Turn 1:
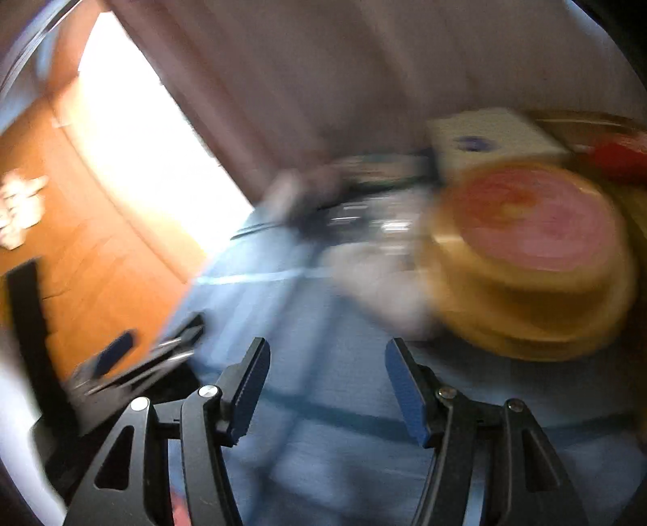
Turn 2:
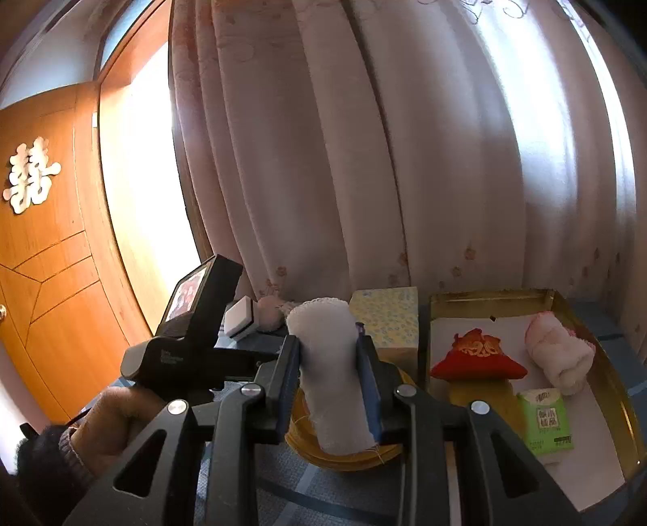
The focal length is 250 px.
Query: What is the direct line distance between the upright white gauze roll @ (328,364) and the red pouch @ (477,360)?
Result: 13.1 centimeters
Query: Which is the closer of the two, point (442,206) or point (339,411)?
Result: point (339,411)
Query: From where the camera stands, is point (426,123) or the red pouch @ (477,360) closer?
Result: the red pouch @ (477,360)
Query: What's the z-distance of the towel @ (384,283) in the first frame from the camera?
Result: 11.9 centimeters
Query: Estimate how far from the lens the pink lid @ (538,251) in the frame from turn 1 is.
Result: 6.5 centimeters
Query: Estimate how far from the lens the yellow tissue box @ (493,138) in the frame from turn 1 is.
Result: 12.7 centimeters
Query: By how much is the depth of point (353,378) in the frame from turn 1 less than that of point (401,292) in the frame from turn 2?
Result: 18.7 centimeters
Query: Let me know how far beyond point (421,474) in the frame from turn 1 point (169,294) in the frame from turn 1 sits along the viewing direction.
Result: 96.9 centimeters
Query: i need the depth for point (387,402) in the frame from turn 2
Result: 7.3 centimeters
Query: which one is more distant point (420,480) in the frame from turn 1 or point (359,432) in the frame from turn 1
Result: point (359,432) in the frame from turn 1
